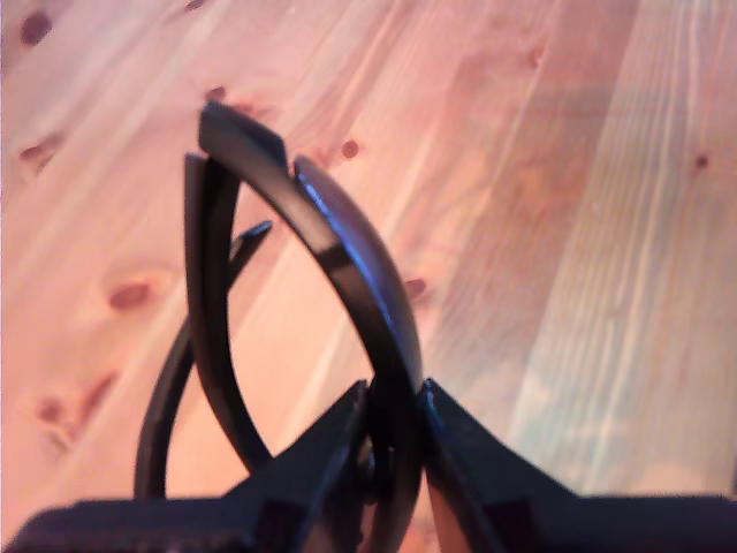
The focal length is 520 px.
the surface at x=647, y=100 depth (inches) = 11.6
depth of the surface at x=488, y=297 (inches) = 10.0
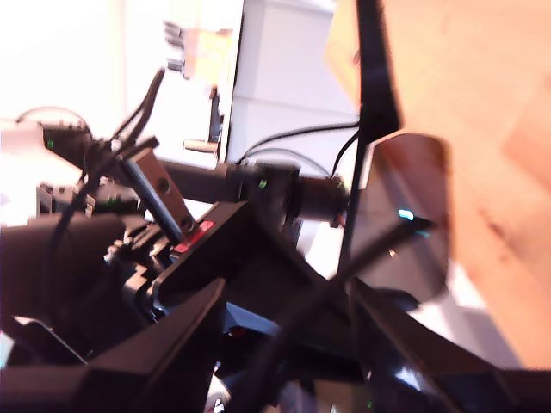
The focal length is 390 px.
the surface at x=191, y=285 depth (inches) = 6.4
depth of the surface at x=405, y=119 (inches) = 16.7
